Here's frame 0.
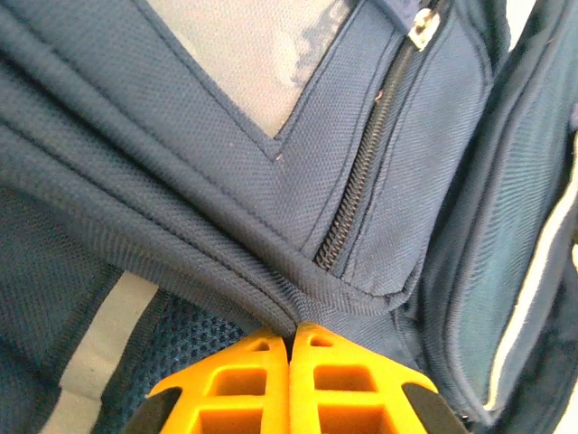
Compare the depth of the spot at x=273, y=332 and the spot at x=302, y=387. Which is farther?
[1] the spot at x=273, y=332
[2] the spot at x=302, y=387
[1]

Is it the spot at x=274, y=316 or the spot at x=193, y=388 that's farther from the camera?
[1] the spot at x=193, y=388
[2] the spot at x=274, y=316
[2]

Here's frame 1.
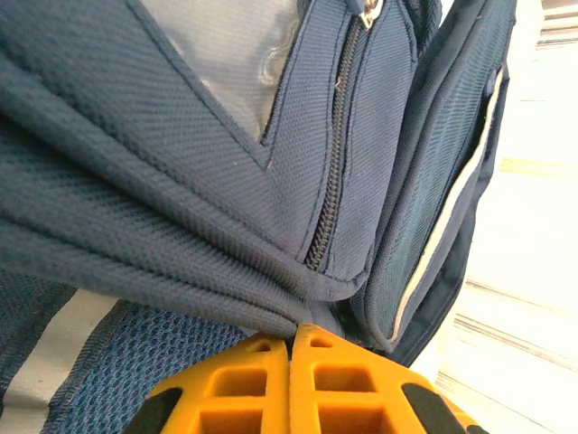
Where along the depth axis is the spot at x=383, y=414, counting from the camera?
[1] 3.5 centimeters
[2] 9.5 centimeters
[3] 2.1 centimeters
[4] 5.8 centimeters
[4]

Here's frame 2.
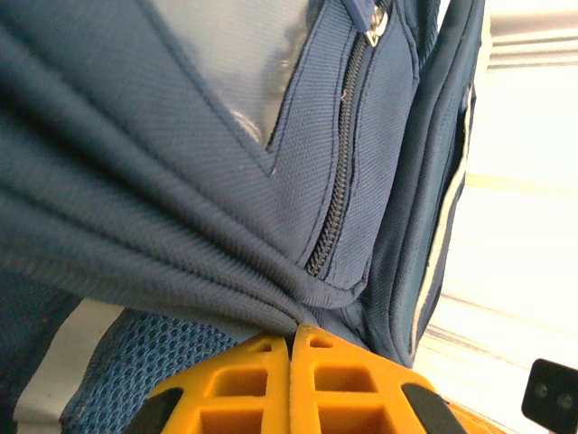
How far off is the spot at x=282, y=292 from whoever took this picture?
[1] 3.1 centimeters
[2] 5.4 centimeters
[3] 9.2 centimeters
[3]

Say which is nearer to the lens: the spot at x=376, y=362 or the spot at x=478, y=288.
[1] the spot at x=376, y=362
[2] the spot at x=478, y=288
[1]

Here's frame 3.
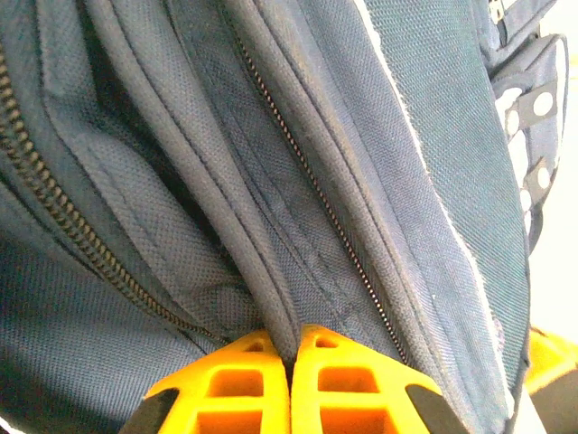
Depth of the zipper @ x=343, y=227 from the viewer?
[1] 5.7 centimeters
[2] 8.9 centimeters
[2]

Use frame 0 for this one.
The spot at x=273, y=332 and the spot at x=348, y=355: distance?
2.0 centimeters.

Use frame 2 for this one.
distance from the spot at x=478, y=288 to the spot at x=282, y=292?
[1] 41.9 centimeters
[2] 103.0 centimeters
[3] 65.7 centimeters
[3]

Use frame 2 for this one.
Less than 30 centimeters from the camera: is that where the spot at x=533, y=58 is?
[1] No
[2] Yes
[1]

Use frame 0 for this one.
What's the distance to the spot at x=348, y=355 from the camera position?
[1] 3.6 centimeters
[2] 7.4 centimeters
[2]

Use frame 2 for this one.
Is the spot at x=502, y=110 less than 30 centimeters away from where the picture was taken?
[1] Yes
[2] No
[2]

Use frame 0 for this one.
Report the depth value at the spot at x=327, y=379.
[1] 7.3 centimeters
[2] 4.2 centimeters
[1]

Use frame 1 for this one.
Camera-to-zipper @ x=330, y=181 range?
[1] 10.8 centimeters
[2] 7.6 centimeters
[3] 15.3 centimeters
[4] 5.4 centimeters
[1]

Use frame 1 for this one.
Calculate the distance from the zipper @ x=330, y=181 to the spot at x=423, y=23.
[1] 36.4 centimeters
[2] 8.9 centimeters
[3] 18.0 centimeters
[2]

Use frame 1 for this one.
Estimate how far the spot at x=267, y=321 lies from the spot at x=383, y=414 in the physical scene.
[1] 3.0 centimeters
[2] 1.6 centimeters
[1]

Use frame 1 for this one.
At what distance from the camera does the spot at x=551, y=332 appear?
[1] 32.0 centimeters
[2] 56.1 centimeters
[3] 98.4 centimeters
[2]

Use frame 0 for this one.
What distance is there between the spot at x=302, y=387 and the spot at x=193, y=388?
2.0 centimeters.

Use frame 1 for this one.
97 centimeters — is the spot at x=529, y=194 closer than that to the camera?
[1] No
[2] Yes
[2]

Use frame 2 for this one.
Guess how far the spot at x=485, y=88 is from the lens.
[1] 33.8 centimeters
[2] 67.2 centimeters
[2]

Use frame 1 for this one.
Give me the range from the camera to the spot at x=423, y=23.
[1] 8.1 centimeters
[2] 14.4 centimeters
[2]

